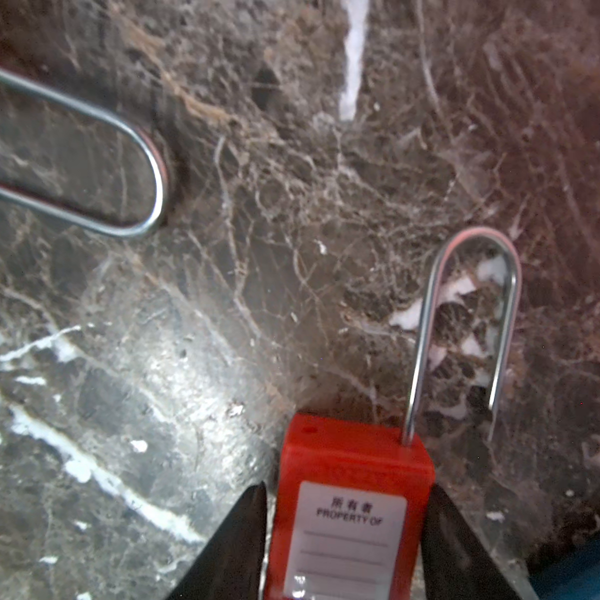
**Question:** In normalised coordinates running from -1 at the left edge to +1 at the right edge, is the shackle at [488, 234]'s horizontal coordinate positive or negative?
A: negative
B: positive
**Answer:** B

**Question:** Would it be a mistake to describe the padlock at [355, 484] as being to the right of the shackle at [488, 234] in this photo?
A: yes
B: no
**Answer:** A

**Question:** Using top-left origin pixel coordinates, which of the padlock at [355, 484] or the shackle at [488, 234] has the maximum vertical coordinate?
A: the padlock
B: the shackle
**Answer:** A

